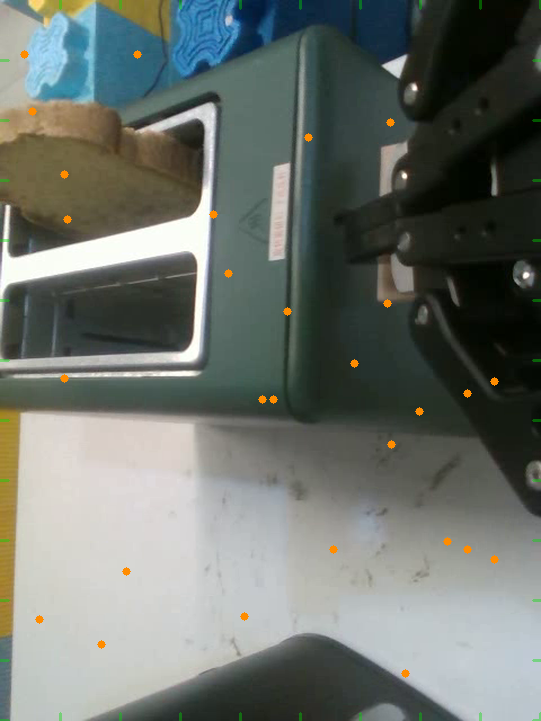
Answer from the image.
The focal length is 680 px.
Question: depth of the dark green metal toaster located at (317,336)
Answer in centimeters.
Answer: around 20.5 centimeters

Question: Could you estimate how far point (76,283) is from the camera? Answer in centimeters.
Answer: around 29.8 centimeters

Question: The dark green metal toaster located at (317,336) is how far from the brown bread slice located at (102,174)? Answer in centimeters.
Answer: around 11.6 centimeters

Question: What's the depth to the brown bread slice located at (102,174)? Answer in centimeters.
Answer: around 26.2 centimeters

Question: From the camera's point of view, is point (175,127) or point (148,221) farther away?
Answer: point (148,221)

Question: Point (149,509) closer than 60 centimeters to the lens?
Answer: yes

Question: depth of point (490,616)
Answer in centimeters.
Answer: around 31.3 centimeters

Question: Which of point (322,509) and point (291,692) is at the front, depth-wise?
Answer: point (291,692)

